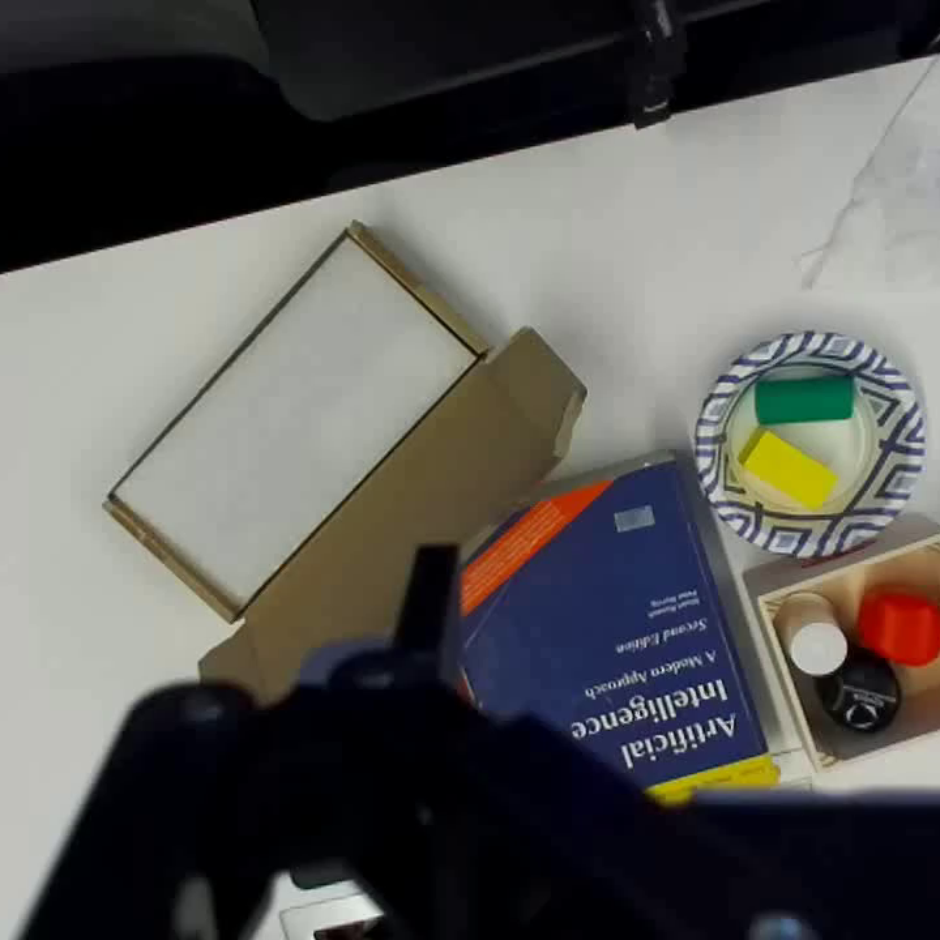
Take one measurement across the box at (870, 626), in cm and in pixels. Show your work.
Real size ≈ 14.4 cm
Endpoints: (845, 555), (911, 741)
Apparent size = √((911 − 845)² + (741 − 555)²) = 197 px
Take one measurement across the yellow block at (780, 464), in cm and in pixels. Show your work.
Real size ≈ 6.8 cm
Endpoints: (748, 444), (828, 495)
Apparent size = √((828 − 748)² + (495 − 444)²) = 95 px
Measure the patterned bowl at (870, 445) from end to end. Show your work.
Real size ≈ 15.5 cm
Endpoints: (729, 524), (890, 363)
Apparent size = √((890 − 729)² + (524 − 363)²) = 228 px
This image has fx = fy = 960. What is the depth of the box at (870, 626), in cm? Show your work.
Depth = focal length × real size / apparent size = 960 × 14.4 / 197 = 70.2 cm
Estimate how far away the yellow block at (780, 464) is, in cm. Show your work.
Depth = focal length × real size / apparent size = 960 × 6.8 / 95 = 68.7 cm
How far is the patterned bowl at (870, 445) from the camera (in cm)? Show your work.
Depth = focal length × real size / apparent size = 960 × 15.5 / 228 = 65.3 cm
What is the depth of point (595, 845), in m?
0.082
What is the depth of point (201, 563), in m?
0.696
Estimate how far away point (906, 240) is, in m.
0.653
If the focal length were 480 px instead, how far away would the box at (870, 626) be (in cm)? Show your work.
Depth = focal length × real size / apparent size = 480 × 14.4 / 197 = 35.1 cm
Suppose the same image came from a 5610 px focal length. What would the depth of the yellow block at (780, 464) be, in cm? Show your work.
Depth = focal length × real size / apparent size = 5610 × 6.8 / 95 = 401.6 cm
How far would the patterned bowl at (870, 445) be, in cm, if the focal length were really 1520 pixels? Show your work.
Depth = focal length × real size / apparent size = 1520 × 15.5 / 228 = 103.3 cm
